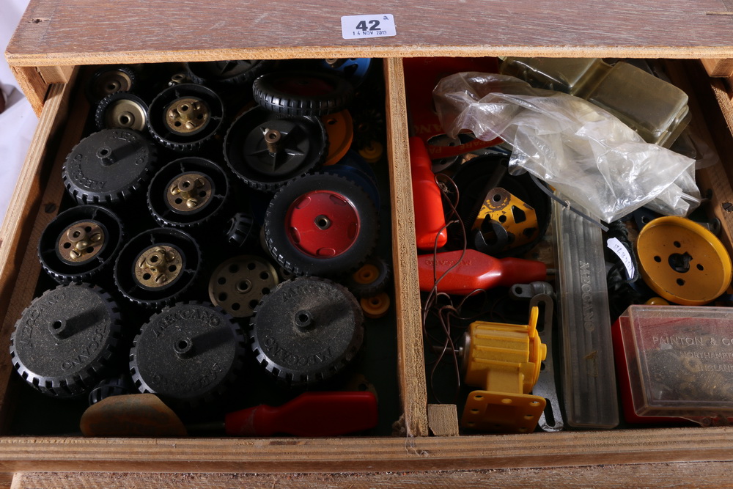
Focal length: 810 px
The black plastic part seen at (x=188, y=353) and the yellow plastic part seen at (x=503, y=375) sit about 172 millimetres from each other.
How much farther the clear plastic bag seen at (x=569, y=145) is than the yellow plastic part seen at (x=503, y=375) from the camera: 92 millimetres.
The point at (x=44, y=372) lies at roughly 436 millimetres from the camera.
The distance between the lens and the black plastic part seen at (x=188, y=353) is 434 millimetres.
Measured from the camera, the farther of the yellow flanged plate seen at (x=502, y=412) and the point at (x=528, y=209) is the point at (x=528, y=209).
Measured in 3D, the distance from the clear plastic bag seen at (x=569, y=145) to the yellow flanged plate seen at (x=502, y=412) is 194 millimetres.
